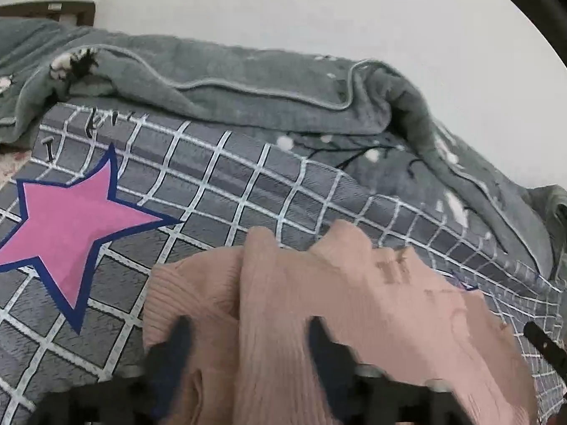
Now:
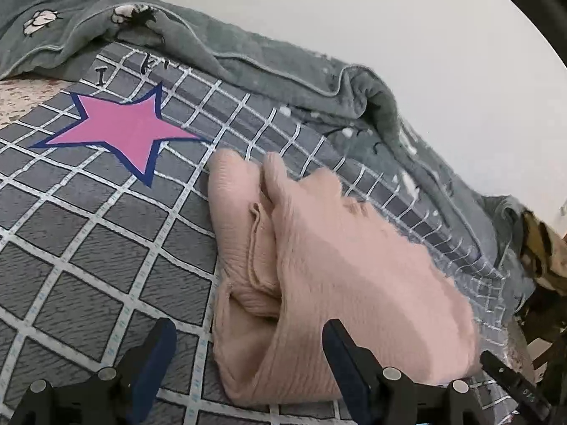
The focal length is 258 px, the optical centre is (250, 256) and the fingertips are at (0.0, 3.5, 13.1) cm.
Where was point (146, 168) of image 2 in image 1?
[78, 298]
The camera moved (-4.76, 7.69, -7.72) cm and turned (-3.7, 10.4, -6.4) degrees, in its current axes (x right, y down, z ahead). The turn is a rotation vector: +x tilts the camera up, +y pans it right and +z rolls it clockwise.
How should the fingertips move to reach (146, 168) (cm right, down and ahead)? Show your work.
Same point in image 1: (78, 298)
Lens distortion: too large to triangulate
Depth ≈ 19.0 cm
Right of the camera ≈ -8.5 cm
Down from the camera ≈ -7.2 cm
Offset = (right, down, depth) - fingertips = (-8.5, -7.2, 19.0) - (0.0, 3.5, 13.1) = (-8.5, -10.7, 5.9) cm
Between the fingers? no
